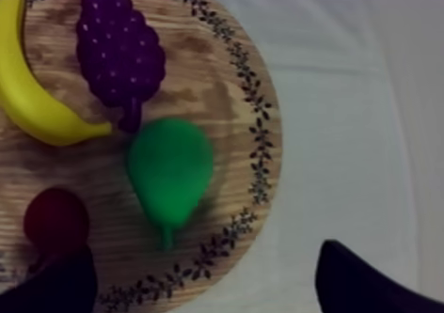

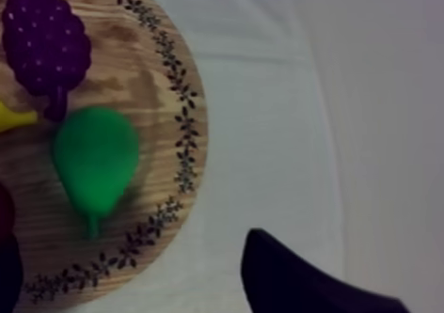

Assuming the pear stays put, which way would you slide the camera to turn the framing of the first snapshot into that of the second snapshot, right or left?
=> right
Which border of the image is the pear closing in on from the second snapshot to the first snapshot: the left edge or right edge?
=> right edge
